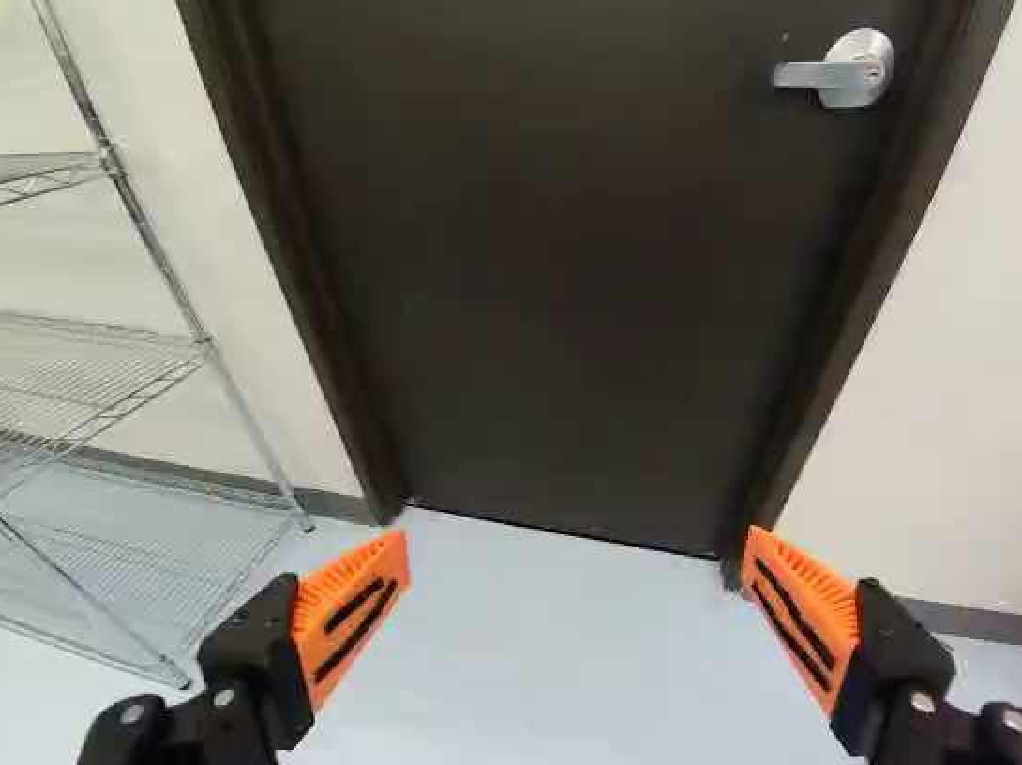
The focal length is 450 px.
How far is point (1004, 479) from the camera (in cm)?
82.5
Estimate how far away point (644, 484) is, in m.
1.094
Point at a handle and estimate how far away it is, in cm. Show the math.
Pixel: (848, 68)
Edges: (827, 53), (851, 108)
Size in pixels = √((851 - 827)² + (108 - 53)²) = 60 px
Physical size ≈ 7.2 cm
Distance from the camera = focal length · physical size / size in pixels = 450 · 7.2 / 60 = 54.0 cm
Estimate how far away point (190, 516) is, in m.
1.267
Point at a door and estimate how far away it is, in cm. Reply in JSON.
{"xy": [550, 252], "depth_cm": 77.0}
